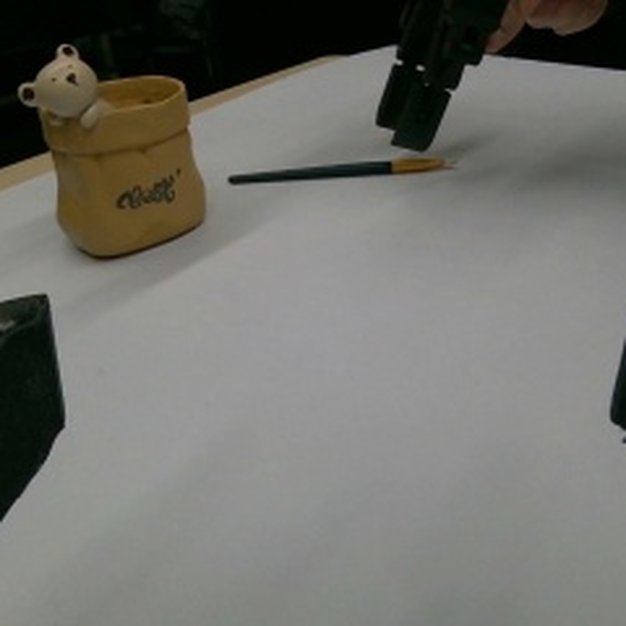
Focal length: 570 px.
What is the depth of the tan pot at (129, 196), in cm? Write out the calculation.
True size ≈ 7.0 cm
Edge pixels: (58, 178), (191, 153)
Apparent size = √((191 − 58)² + (178 − 153)²) = 135 px
Depth = focal length × true size ÷ apparent size = 570 × 7.0 ÷ 135 = 29.6 cm
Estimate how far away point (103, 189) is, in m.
0.29
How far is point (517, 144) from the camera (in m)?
0.41
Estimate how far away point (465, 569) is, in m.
0.16
